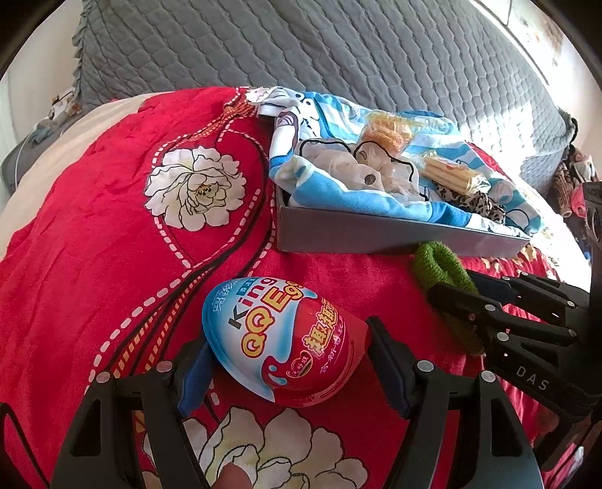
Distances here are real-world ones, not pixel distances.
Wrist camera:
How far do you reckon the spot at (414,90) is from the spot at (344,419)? around 67.4cm
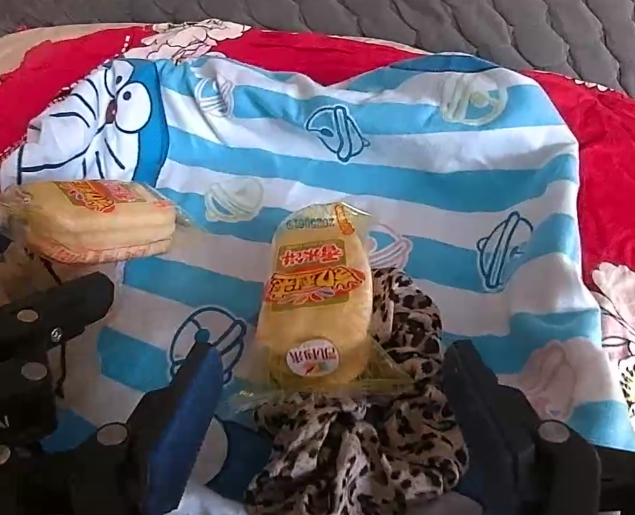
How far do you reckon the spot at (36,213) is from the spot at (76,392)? around 8.2cm
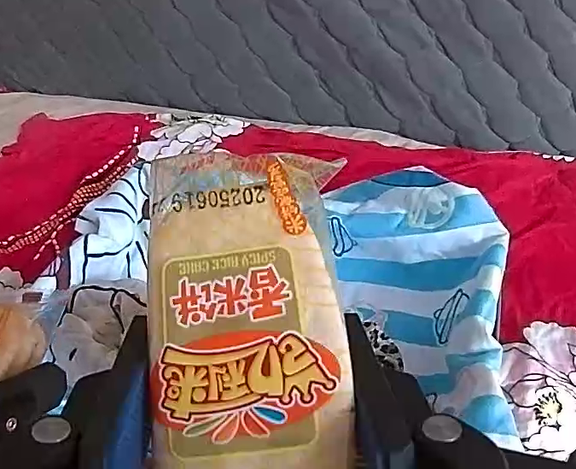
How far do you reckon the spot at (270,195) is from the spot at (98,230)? around 29.7cm
